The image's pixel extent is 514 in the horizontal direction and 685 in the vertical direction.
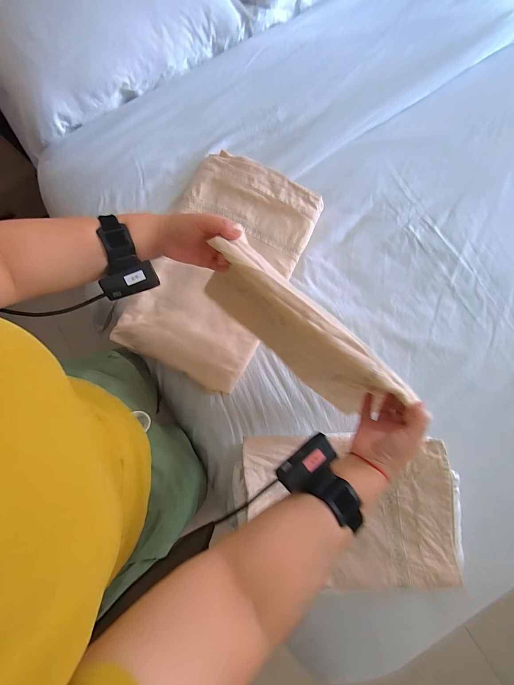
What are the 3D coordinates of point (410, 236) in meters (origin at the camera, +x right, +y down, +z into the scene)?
(0.415, -0.286, 0.808)

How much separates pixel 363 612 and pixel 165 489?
0.629m

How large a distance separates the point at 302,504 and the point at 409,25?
4.450 feet

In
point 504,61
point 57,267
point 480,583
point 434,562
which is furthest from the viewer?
point 504,61

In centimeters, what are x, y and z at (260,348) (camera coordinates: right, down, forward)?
(0.9, 1.6, 76.5)

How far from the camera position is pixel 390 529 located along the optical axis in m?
0.596

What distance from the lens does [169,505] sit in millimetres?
443

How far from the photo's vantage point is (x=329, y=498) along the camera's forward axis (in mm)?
318

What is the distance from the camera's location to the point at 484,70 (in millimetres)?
883

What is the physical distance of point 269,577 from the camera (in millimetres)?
255

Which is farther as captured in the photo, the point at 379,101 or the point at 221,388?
the point at 379,101

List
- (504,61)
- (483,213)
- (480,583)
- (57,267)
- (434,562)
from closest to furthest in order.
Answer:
(57,267) < (434,562) < (480,583) < (483,213) < (504,61)

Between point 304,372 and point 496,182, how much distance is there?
2.612 feet

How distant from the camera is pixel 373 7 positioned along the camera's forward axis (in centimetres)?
91.8

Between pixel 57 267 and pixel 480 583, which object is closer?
pixel 57 267

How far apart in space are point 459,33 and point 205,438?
55.78 inches

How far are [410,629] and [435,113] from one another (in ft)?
4.356

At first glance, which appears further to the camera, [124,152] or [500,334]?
[124,152]

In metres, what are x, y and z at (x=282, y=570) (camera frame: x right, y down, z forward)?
(0.023, 0.201, 0.263)

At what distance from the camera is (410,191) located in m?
0.836

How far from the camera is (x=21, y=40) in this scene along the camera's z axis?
0.766 metres

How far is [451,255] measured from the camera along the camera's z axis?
2.623 feet

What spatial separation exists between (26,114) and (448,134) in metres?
1.194
